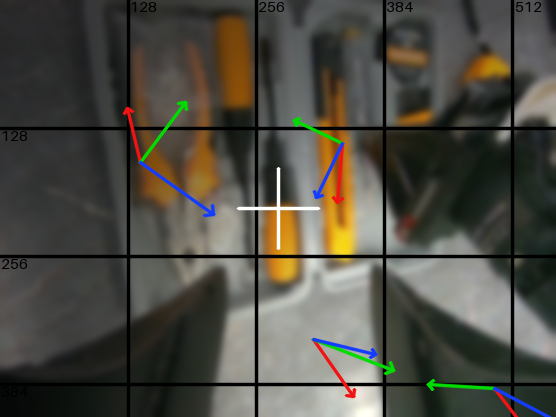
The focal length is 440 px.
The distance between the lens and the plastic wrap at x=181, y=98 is 0.253 metres.
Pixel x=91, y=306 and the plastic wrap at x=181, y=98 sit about 0.137 metres from each other.
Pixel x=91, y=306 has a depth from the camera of 0.268 metres.
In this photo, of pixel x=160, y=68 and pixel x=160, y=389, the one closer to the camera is pixel x=160, y=389.
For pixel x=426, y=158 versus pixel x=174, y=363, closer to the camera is pixel x=174, y=363.
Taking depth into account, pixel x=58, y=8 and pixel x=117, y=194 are 0.105 metres apart.
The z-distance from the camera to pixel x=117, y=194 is 0.245 metres.
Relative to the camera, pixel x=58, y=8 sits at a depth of 0.242 metres.
